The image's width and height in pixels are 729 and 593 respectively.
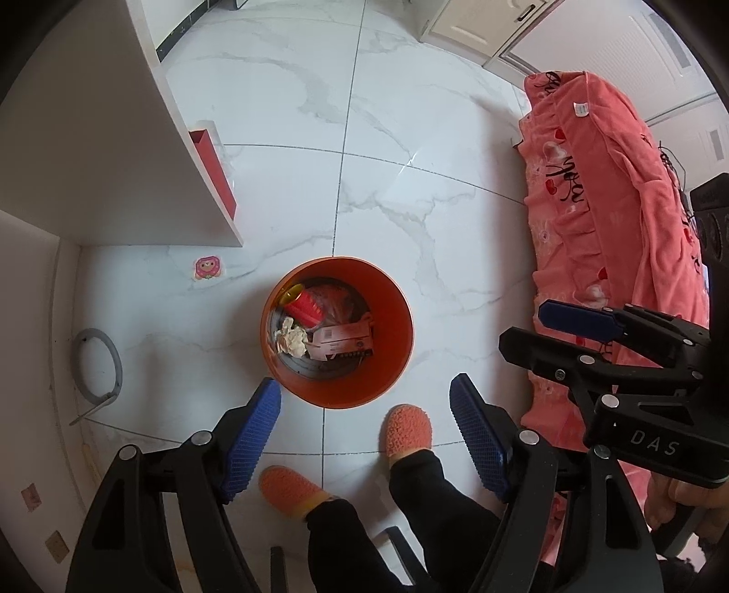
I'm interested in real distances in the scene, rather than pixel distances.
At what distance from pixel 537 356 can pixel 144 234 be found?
693 millimetres

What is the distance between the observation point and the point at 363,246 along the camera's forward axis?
2.239 feet

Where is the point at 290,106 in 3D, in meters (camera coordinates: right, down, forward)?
(-0.215, -0.612, 0.644)

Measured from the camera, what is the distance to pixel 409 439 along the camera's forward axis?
0.624 meters

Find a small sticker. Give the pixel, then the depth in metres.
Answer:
(207, 268), 0.586 metres

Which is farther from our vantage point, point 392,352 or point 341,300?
point 341,300

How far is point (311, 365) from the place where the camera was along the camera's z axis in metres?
0.598

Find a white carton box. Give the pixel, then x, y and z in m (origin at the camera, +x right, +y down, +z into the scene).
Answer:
[344,341], at (-0.038, 0.059, 0.590)

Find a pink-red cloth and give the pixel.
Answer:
(606,219)

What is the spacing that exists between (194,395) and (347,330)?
40.7 cm

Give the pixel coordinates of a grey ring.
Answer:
[98,365]

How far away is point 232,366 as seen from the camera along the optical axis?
59.3 cm

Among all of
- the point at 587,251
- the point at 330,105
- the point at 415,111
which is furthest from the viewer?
the point at 415,111

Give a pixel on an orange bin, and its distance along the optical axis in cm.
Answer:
(392, 365), 45.2 cm

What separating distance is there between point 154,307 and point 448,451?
88.2cm

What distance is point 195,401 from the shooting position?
1.851 feet

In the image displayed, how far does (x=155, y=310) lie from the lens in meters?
0.546

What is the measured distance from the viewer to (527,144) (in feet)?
2.340

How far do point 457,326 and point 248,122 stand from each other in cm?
83.4

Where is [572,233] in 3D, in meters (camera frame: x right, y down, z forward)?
(0.570, -0.216, 0.581)

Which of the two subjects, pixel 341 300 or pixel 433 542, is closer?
pixel 433 542

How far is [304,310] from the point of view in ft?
1.855
